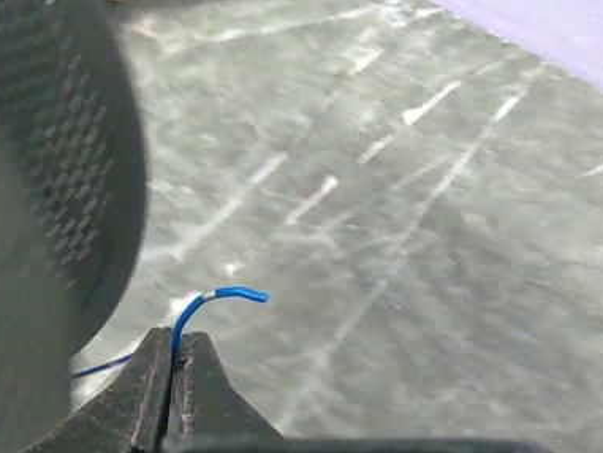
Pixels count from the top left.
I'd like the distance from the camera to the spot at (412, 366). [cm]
approx. 36.9cm
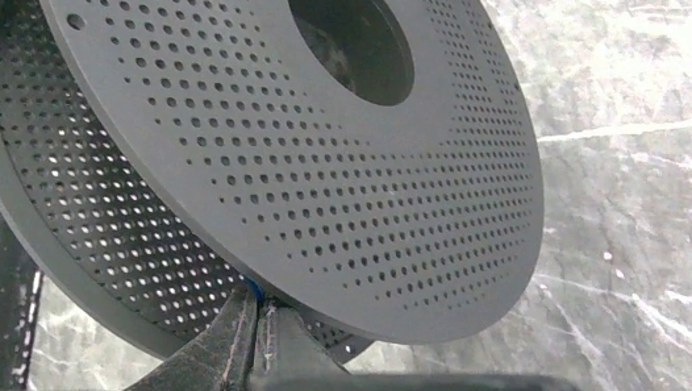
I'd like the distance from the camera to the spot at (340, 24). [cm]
approx. 21.5cm
